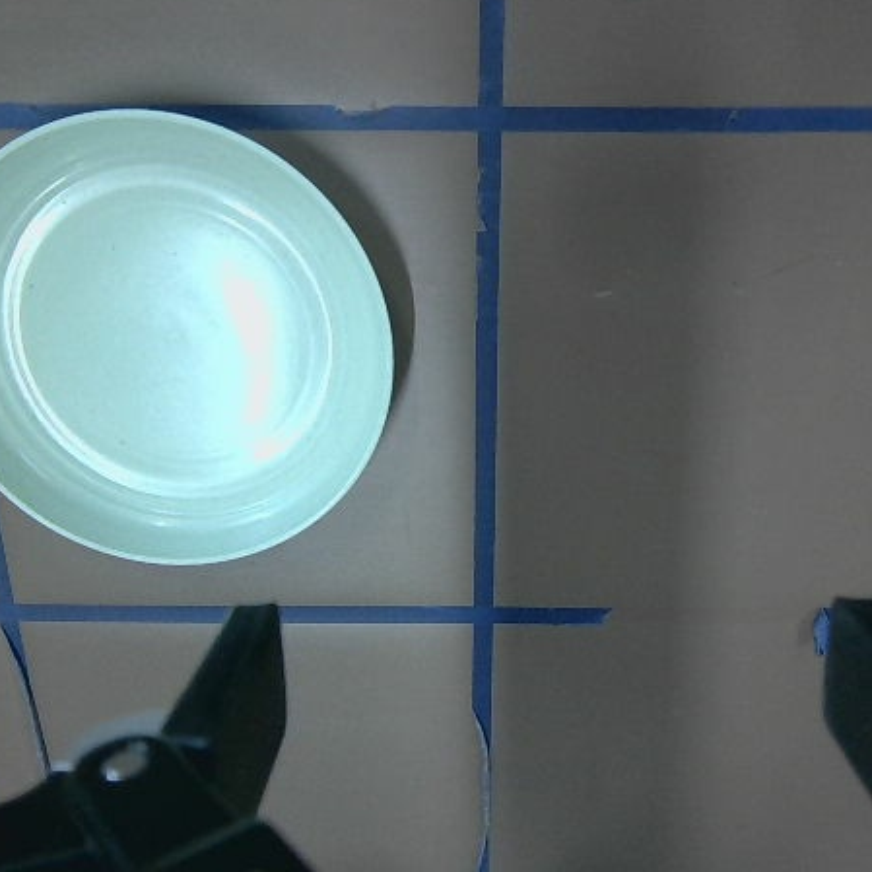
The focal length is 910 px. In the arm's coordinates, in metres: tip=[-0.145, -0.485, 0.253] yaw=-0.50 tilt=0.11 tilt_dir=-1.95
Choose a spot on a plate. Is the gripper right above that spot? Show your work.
Plate: pixel (154, 327)
Going straight down, the gripper lands at: (517, 310)
Offset right in the image ≈ -0.159 m
Offset up in the image ≈ -0.004 m
Image right, in the arm's axes = (cos(yaw), sin(yaw)) = (cos(-0.50), sin(-0.50)) = (0.878, -0.479)
Image up, in the arm's axes = (-sin(yaw), cos(yaw)) = (0.479, 0.878)
Move = offset right × image right + offset up × image up = -0.159 × (0.878, -0.479) + (-0.004) × (0.479, 0.878) = (-0.142, 0.073) m
Goal = tip + move = (-0.145, -0.485) + (-0.142, 0.073) = (-0.287, -0.412) m
Distance to move = √((-0.142)² + 0.073²) = 0.160 m
Lined up (within 0.02 m)? 0.160 ≥ 0.02, so no
